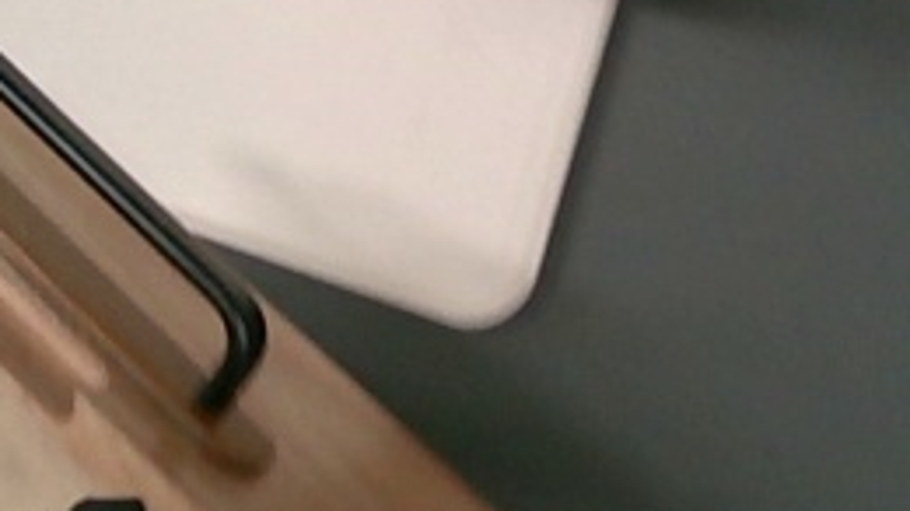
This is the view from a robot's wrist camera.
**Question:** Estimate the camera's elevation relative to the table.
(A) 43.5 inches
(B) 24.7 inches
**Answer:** (B) 24.7 inches

